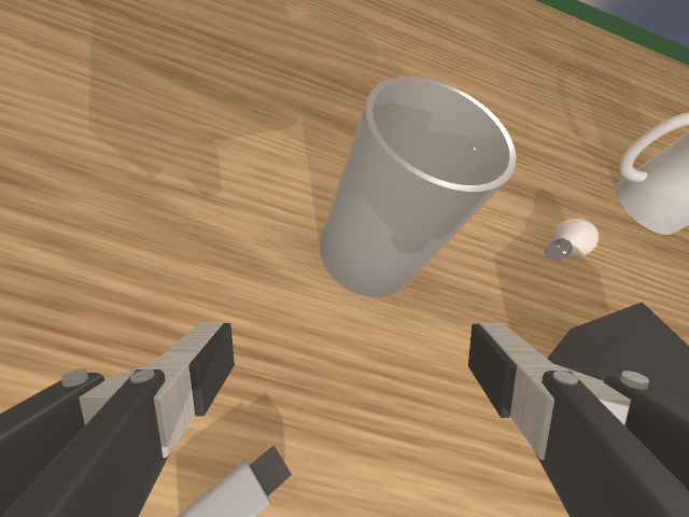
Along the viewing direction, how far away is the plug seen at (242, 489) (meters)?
It's 0.133 meters away.

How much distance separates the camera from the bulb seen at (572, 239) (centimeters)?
I'd estimate 24.9 centimeters.

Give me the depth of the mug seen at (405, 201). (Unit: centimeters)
13.3 centimeters or so.

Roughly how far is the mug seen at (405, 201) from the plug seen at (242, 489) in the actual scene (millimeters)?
About 133 millimeters, straight-line.

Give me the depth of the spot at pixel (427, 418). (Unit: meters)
The depth is 0.181 meters.

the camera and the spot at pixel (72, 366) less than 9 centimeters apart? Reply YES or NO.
NO

